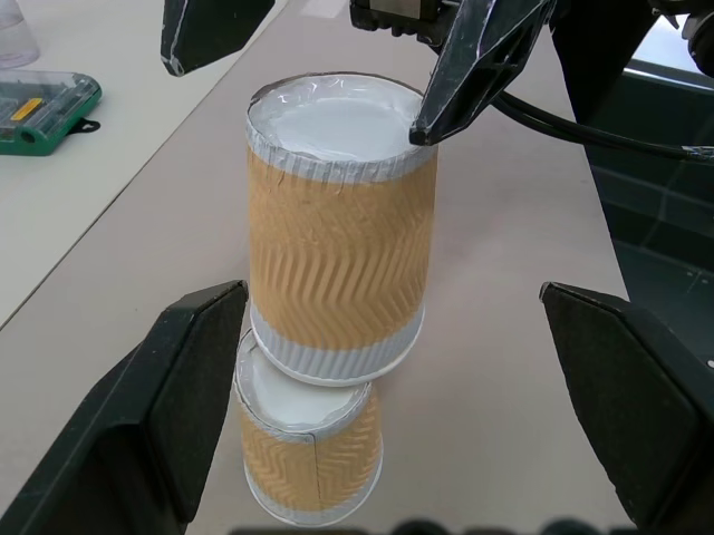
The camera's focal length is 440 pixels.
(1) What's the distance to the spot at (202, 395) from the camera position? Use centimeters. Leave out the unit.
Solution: 7.4
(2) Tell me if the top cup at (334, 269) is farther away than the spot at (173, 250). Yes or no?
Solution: no
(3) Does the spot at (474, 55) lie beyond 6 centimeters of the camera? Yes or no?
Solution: yes
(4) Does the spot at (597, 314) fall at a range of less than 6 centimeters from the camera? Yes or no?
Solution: no
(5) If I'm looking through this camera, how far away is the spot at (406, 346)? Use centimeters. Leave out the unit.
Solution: 15.3
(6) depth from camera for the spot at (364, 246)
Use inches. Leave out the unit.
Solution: 4.6
